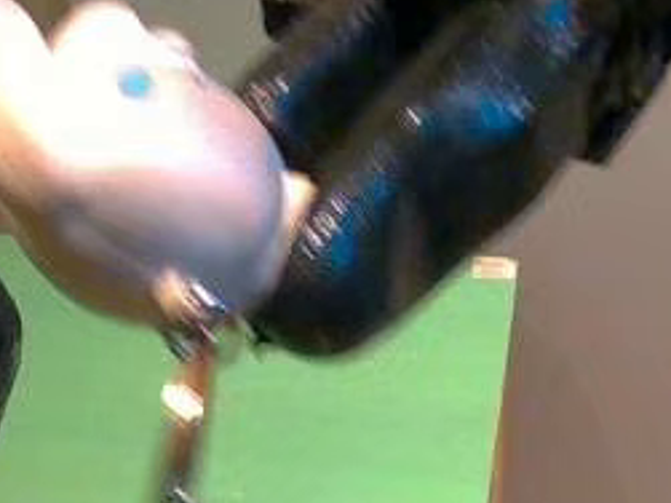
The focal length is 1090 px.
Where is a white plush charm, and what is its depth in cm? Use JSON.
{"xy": [143, 185], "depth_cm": 10.8}
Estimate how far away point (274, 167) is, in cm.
11.8
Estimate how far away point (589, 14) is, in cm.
15.0
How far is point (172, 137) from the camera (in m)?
0.11
